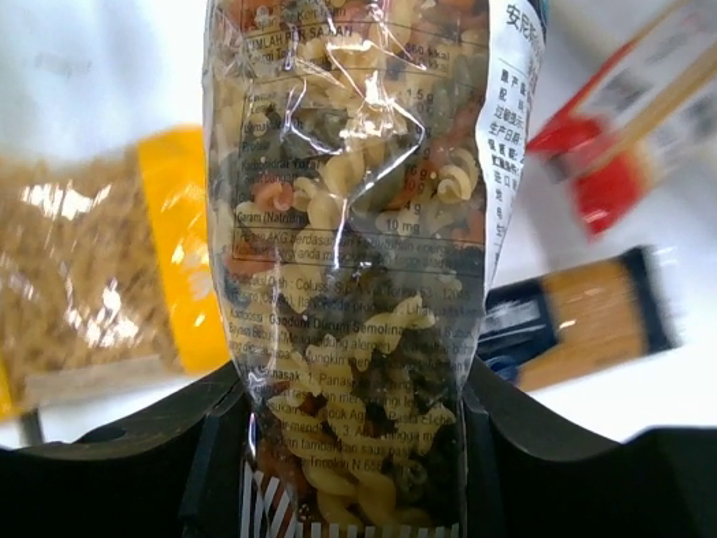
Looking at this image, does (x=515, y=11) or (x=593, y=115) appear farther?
(x=593, y=115)

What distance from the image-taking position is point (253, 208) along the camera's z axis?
9.4 centimetres

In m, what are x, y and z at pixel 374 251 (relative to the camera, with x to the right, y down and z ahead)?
(0.003, -0.003, 0.088)

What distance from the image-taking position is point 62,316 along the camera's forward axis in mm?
344

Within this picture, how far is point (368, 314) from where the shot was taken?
0.288 feet

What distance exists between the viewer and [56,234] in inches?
13.39

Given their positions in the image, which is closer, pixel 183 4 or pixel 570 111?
pixel 570 111

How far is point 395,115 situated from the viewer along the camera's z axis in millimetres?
91

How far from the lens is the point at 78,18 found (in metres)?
0.41

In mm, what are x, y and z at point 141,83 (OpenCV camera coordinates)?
(-163, -139, 408)

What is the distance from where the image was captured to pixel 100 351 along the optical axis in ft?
1.14

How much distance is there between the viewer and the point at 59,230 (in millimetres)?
340

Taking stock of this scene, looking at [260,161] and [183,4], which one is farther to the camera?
[183,4]

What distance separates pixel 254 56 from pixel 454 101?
0.04 m

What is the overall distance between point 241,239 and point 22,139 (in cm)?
39.3

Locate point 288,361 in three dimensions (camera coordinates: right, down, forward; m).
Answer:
(-0.011, 0.015, 0.089)

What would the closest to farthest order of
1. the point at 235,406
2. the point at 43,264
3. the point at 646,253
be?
1. the point at 235,406
2. the point at 43,264
3. the point at 646,253

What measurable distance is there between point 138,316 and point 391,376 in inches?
11.59

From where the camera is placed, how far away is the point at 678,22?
321 millimetres

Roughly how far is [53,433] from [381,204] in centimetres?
38.7

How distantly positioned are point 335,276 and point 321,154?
0.068ft

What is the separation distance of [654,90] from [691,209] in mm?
142

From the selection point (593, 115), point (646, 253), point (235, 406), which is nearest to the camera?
point (235, 406)
